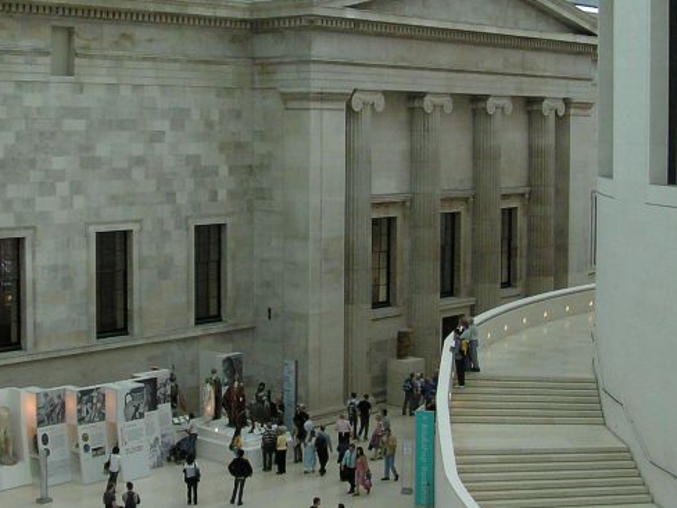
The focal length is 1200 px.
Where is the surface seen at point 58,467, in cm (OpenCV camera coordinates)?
(-652, 497, 2793)

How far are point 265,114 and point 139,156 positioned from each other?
15.1 feet

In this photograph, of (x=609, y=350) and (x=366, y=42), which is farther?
(x=366, y=42)

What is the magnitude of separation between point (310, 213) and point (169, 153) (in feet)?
14.4

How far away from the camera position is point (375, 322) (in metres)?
37.9

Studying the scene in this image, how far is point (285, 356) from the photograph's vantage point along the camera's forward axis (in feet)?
115

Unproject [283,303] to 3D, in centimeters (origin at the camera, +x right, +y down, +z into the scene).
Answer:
(-160, 143, 3515)

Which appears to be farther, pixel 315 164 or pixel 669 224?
pixel 315 164

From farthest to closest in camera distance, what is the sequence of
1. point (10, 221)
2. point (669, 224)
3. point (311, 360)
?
1. point (311, 360)
2. point (10, 221)
3. point (669, 224)

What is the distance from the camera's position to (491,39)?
4069cm

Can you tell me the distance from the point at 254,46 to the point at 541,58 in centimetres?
1281

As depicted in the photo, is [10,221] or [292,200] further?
[292,200]

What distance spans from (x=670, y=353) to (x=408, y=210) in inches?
684

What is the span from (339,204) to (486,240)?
835cm

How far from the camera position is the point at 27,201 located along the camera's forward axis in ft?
97.5

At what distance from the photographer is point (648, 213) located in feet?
76.6

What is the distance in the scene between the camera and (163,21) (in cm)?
3259

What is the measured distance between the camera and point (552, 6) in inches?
1689

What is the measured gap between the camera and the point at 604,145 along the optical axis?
2794 centimetres

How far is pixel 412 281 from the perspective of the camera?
128 feet

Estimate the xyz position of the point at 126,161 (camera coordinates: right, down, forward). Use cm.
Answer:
(-569, -248, 3208)

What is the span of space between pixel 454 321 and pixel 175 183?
12.5 meters

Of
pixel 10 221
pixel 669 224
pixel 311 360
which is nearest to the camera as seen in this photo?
pixel 669 224
